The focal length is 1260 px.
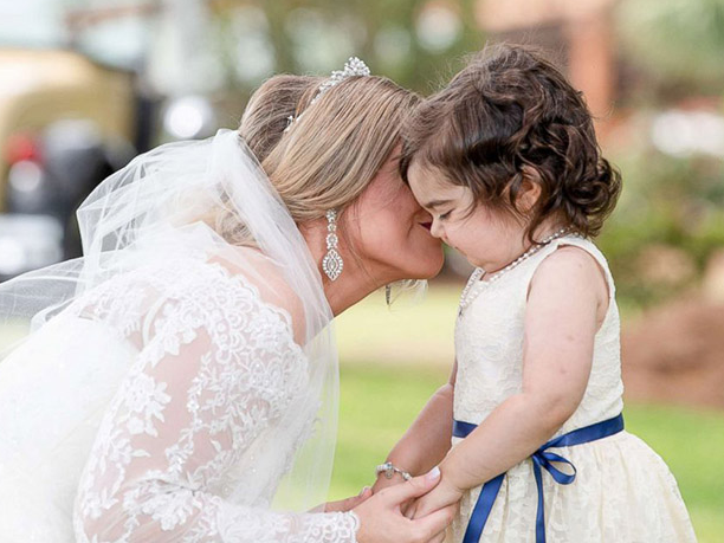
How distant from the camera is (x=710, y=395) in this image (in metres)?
8.09

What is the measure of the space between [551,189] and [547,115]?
0.50 ft

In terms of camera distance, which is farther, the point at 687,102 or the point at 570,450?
the point at 687,102

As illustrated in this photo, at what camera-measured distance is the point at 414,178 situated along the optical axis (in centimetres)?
268

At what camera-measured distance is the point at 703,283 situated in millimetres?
10432

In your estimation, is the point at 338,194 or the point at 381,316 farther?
the point at 381,316

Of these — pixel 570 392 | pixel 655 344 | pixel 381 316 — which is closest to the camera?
pixel 570 392

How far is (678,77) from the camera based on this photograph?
58.8 ft

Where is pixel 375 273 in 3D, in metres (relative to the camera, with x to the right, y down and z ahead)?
(0.03, 0.01, 2.92)

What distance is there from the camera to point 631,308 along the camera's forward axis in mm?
10173

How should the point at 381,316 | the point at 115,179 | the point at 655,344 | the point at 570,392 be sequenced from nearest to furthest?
the point at 570,392 < the point at 115,179 < the point at 655,344 < the point at 381,316

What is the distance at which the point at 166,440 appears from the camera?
8.18 ft

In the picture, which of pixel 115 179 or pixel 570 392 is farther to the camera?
pixel 115 179

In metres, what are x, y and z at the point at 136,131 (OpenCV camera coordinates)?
(-1.87, -1.16, 10.42)

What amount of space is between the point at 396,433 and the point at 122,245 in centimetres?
411

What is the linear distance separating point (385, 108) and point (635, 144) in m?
10.7

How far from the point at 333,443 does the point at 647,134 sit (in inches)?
424

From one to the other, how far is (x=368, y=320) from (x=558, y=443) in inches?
388

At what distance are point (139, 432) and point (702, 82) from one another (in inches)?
678

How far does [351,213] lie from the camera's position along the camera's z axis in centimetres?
283

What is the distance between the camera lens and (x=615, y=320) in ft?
8.74

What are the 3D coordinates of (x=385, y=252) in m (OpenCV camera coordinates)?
(0.05, -0.04, 2.83)

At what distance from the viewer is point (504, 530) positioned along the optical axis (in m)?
2.62
